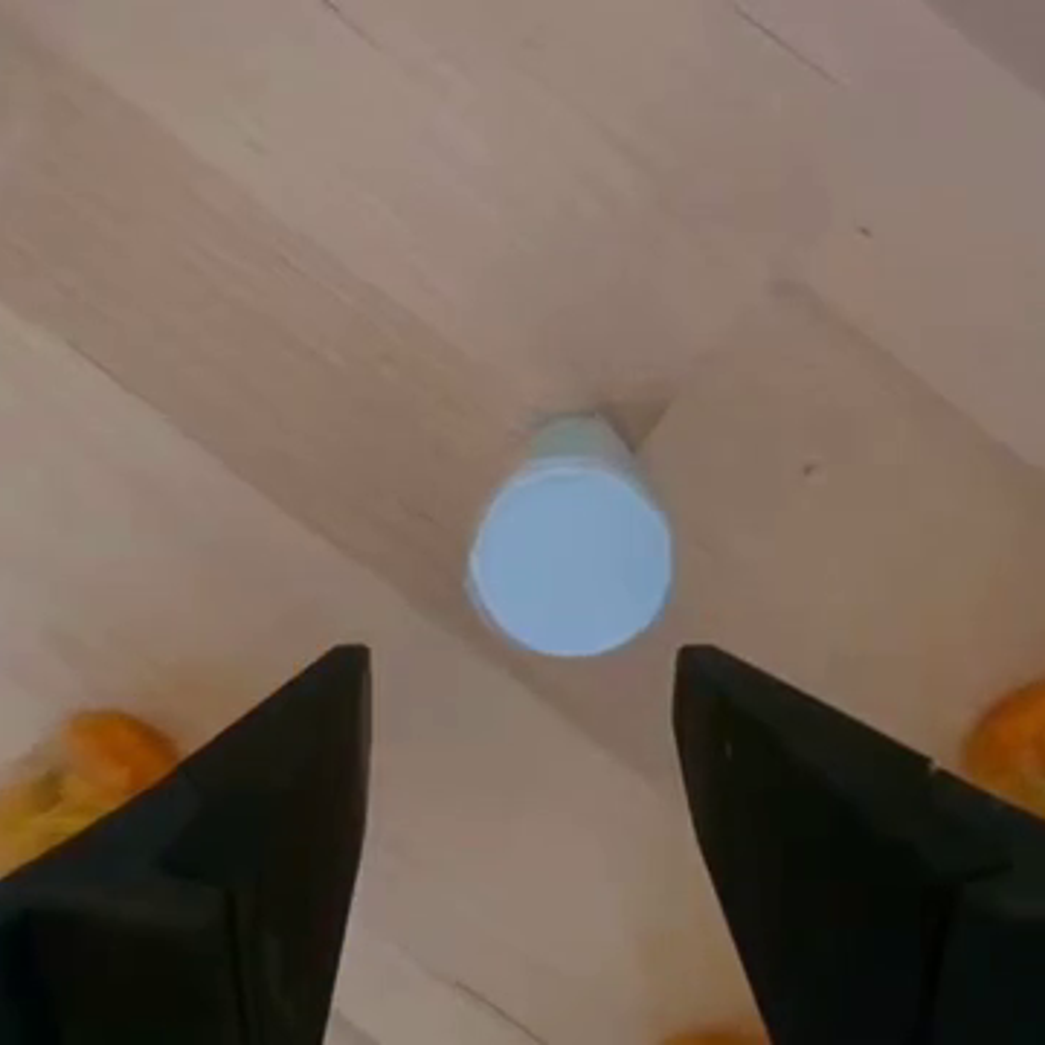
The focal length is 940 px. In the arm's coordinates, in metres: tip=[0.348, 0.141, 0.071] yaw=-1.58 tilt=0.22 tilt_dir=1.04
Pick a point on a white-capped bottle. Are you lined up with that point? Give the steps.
White-capped bottle: at (570, 552)
Where the gripper would land: (562, 648)
Gap right in the image ≈ 0.001 m
Gap up in the image ≈ 0.013 m
Image right, in the arm's axes = (cos(yaw), sin(yaw)) = (cos(-1.58), sin(-1.58)) = (-0.009, -1.000)
Image up, in the arm's axes = (-sin(yaw), cos(yaw)) = (1.000, -0.009)
Move = gap right × image right + gap up × image up = 0.001 × (-0.009, -1.000) + 0.013 × (1.000, -0.009) = (0.013, -0.001) m
Target = tip + move = (0.348, 0.141) + (0.013, -0.001) = (0.361, 0.140) m
Distance to move = √(0.013² + (-0.001)²) = 0.013 m
Lined up (within 0.02 m)? 0.013 < 0.02, so yes
